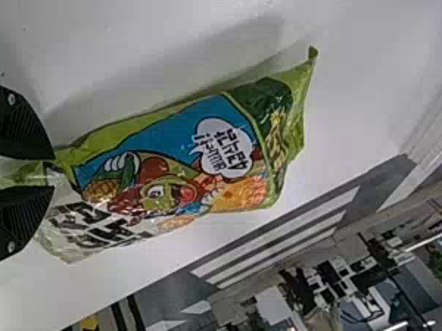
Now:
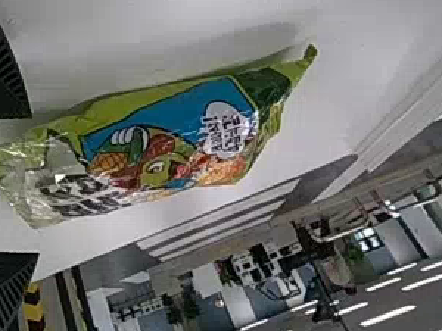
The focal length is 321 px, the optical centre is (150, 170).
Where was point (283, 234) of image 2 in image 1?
[352, 248]
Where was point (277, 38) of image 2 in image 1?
[275, 52]
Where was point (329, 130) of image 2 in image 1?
[364, 132]
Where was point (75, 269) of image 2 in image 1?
[132, 303]
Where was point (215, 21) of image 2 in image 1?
[205, 48]
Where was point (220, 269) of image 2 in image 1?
[286, 293]
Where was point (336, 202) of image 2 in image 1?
[408, 207]
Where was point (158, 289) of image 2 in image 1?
[221, 318]
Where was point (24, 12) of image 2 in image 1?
[27, 72]
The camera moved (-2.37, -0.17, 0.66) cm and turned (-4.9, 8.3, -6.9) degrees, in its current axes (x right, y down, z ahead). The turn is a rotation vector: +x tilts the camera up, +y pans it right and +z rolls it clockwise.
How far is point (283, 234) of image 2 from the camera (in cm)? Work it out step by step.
Same point in image 1: (352, 248)
Lens distortion: small
Without the rotation = (352, 248) rotated by (4.9, -8.3, 6.9) degrees = (281, 234)
Parallax in x = 281 − 283 = -2 px, too small to triangulate
Estimated depth ≈ 634.4 cm
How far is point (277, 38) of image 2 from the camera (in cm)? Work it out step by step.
Same point in image 1: (275, 52)
Lens distortion: small
Without the rotation = (275, 52) rotated by (4.9, -8.3, 6.9) degrees = (242, 39)
Parallax in x = 242 − 277 = -35 px
Pixels from centre = 242 − 150 = 92 px
Depth = (focal length × move right − pixels from centre × move ahead) / parallax = (321 × (-2.37) − 92 × 0.66) / (-35) = (-760.77 − 60.72) / (-35) = -821.49 / (-35) = 23.5 cm
